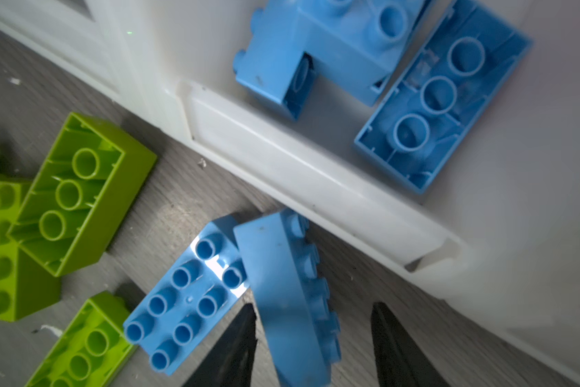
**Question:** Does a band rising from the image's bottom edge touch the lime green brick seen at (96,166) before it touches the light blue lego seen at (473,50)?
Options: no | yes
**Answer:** yes

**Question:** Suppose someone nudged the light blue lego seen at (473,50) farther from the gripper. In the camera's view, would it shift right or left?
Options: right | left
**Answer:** right

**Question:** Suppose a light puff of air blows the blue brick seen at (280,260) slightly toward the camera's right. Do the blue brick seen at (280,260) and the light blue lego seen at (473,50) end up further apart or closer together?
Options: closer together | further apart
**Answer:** closer together

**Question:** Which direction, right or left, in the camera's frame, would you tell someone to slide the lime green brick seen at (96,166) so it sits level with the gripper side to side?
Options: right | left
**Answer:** right

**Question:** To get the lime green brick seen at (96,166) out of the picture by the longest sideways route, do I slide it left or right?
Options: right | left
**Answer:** right

